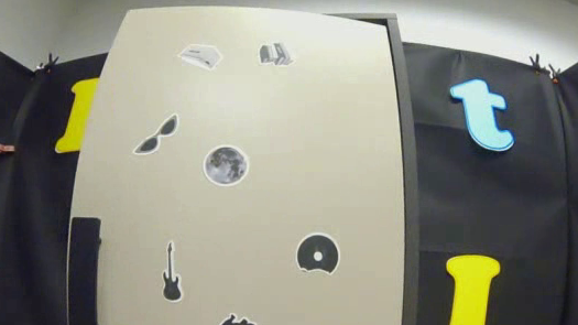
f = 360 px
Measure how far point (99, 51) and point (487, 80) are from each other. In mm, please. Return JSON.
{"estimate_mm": 1431}
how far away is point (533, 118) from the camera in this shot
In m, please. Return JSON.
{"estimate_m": 0.988}
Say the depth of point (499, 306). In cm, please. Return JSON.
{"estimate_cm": 78.8}
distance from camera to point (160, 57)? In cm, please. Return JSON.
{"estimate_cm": 43.9}
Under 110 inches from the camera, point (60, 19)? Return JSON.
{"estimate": true}
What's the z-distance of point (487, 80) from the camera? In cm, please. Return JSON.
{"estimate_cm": 104.7}
